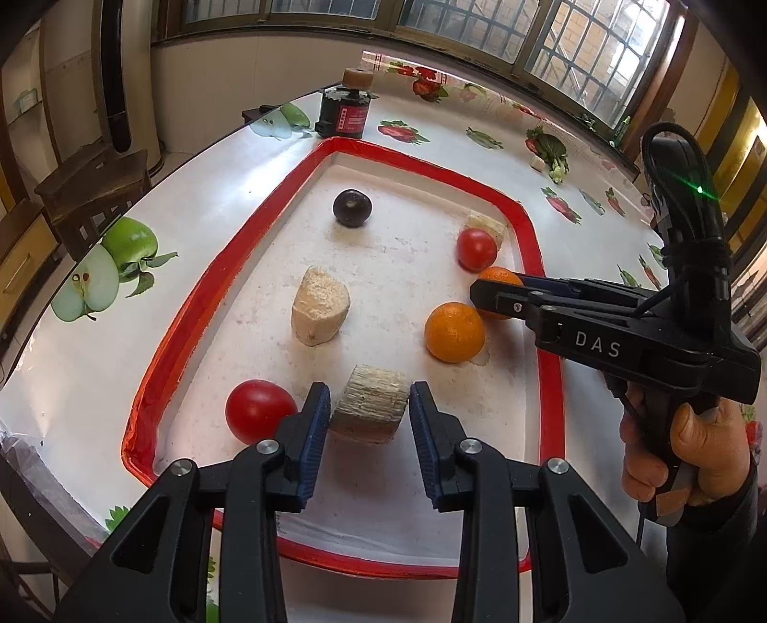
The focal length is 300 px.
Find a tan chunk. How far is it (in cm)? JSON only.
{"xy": [368, 411], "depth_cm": 11.3}
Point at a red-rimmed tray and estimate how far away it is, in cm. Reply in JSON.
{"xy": [163, 375], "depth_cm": 10.9}
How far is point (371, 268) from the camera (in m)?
0.197
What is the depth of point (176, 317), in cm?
11.8
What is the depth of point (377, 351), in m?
0.164
